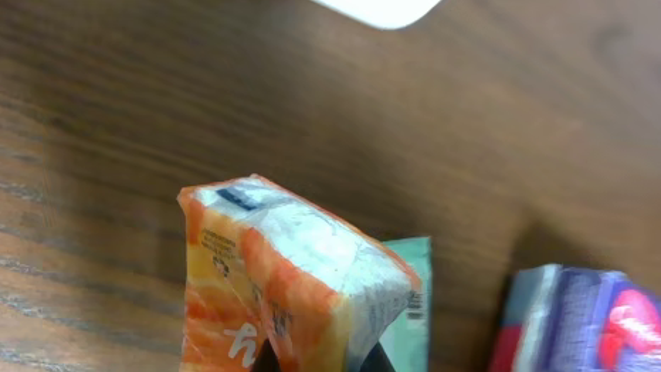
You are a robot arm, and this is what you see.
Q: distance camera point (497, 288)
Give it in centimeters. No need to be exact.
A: Looks like 25 cm.
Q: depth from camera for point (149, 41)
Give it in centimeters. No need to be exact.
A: Roughly 18 cm.
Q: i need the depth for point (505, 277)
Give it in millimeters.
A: Depth: 255 mm.
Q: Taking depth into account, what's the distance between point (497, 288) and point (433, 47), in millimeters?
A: Approximately 135 mm.
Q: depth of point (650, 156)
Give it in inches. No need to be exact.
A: Estimated at 14 in.
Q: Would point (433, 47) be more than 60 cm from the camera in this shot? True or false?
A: false
